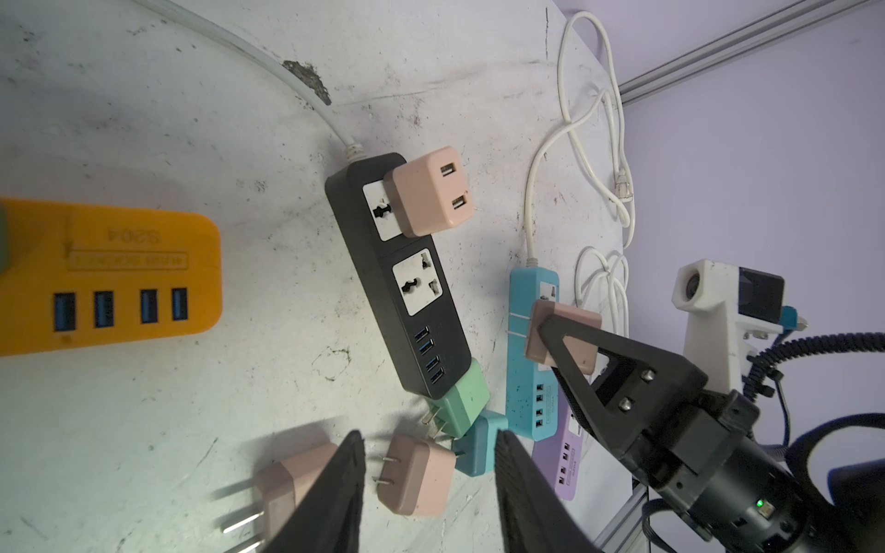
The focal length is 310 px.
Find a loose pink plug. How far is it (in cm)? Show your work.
Pixel: (416, 473)
Edge pixels: (382, 469), (450, 486)
Size in pixels = sqrt((450 - 382)**2 + (486 - 469)**2) = 70 px
Actual size ~ 5.1 cm
Depth = focal length * actual size / size in pixels = 310 * 5.1 / 70 = 22.6 cm
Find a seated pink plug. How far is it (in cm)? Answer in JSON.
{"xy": [433, 191], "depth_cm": 17.0}
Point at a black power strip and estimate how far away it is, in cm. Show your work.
Pixel: (398, 278)
Edge pixels: (359, 161), (442, 396)
Size in pixels = sqrt((442 - 359)**2 + (396 - 161)**2) = 249 px
Actual size ~ 15.8 cm
Depth = focal length * actual size / size in pixels = 310 * 15.8 / 249 = 19.7 cm
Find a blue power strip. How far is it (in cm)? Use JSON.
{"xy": [522, 383], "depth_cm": 30.9}
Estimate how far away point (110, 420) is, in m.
0.14
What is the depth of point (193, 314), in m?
0.13
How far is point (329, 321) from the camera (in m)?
0.20
